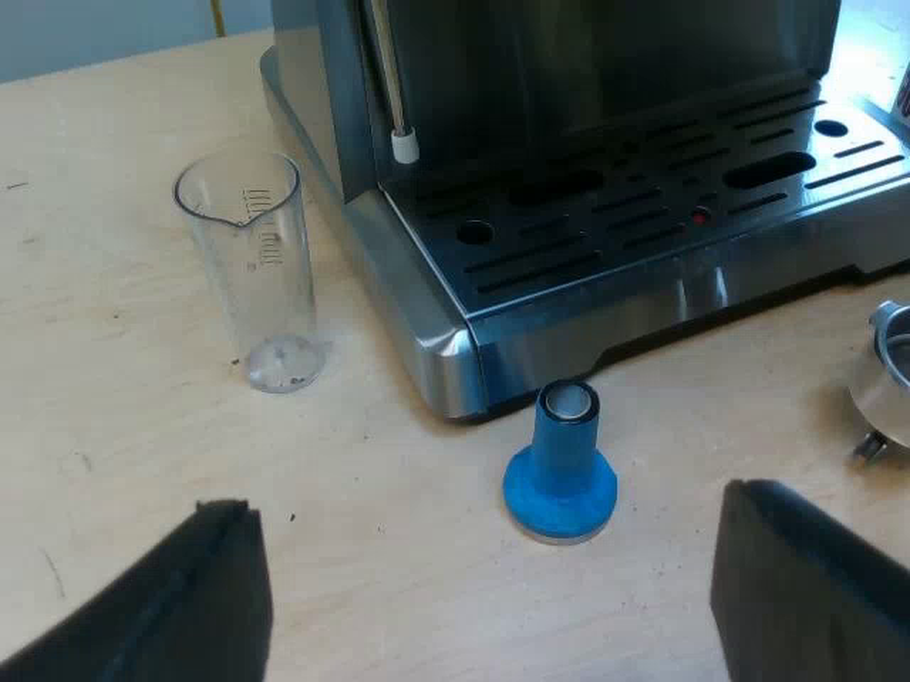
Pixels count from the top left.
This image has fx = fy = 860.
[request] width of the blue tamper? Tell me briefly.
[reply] Around 0.044 m, I'd say.
